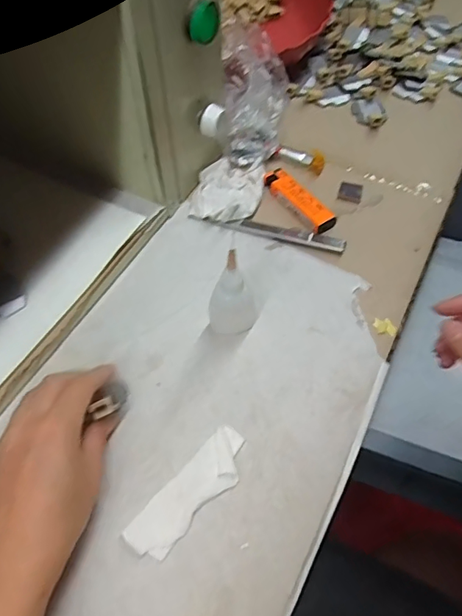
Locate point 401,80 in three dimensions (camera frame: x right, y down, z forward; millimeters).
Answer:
(189, -253, 541)

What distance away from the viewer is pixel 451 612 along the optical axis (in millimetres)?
357

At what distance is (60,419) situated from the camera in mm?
274

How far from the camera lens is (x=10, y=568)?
23.8cm

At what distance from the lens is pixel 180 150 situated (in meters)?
0.415

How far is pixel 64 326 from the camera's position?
36.7 centimetres

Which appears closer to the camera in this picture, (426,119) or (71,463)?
(71,463)

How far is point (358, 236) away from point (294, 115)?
18.4 centimetres

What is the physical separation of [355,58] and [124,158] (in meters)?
0.329

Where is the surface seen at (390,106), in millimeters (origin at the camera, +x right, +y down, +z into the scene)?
(178, -224, 541)

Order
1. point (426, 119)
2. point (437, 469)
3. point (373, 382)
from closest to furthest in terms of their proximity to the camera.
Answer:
point (373, 382) < point (437, 469) < point (426, 119)

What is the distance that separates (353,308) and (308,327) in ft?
0.132

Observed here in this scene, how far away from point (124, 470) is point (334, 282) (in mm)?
217

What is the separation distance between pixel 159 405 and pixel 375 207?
0.876 feet

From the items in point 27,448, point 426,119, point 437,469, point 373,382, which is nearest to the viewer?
point 27,448

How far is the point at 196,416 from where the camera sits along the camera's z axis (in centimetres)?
34.2

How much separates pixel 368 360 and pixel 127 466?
0.188 metres

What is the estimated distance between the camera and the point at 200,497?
12.00 inches

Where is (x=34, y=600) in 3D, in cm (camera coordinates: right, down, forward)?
(-9.5, 14.2, 23.7)

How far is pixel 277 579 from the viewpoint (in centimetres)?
28.4

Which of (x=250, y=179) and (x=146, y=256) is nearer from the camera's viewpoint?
(x=146, y=256)

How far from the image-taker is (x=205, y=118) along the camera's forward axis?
413 mm

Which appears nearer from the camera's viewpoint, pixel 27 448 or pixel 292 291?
pixel 27 448
